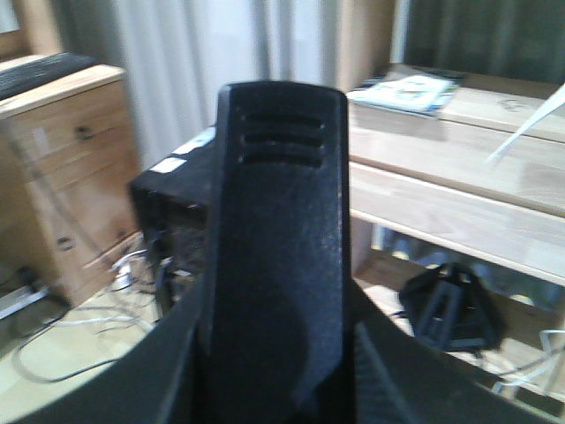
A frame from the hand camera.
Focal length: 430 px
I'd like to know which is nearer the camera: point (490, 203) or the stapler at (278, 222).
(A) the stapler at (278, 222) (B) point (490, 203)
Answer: (A)
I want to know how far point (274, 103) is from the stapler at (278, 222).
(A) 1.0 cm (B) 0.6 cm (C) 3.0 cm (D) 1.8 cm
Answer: (C)
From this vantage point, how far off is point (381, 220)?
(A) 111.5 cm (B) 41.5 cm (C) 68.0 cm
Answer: (A)
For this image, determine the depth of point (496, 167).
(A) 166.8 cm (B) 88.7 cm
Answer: (B)
